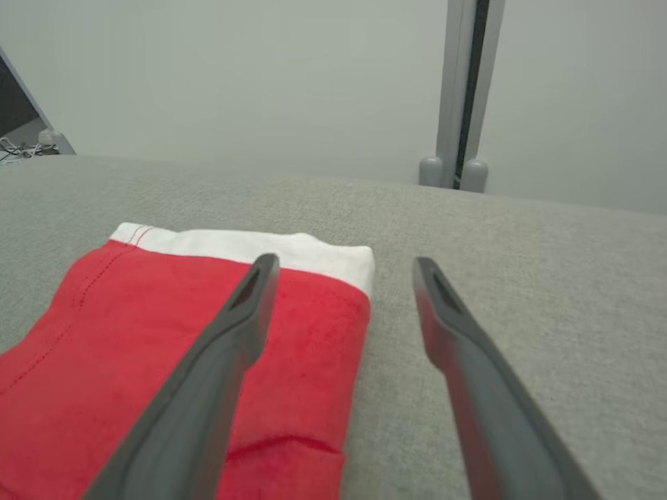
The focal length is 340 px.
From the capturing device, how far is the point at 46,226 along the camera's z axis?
0.319m

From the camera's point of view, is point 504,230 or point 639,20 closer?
point 504,230

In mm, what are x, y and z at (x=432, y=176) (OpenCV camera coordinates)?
(170, -126, 577)

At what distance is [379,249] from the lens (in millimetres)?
240

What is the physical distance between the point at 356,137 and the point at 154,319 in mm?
515

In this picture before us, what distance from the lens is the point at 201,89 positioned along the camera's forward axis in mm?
657

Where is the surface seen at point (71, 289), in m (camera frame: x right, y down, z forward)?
(-0.130, 0.019, 0.172)

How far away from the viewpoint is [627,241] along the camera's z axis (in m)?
0.227

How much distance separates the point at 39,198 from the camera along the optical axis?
1.221 feet

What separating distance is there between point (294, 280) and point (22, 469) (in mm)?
112

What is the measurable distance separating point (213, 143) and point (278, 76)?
24.1 centimetres

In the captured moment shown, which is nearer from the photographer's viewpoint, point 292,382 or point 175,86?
point 292,382

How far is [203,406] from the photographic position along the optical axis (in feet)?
0.206

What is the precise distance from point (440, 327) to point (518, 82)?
0.497 meters

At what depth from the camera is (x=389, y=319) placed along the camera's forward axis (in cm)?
19.3

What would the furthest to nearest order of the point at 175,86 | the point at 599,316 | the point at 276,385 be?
1. the point at 175,86
2. the point at 599,316
3. the point at 276,385

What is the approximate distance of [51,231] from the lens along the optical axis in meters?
0.309

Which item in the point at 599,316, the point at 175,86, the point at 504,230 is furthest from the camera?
the point at 175,86

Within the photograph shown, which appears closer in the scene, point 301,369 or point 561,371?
point 301,369

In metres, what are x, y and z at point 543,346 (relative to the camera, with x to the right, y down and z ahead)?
(0.108, 0.050, 0.170)

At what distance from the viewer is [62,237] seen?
299mm

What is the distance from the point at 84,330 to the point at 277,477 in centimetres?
11.0

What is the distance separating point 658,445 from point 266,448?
15.9 centimetres
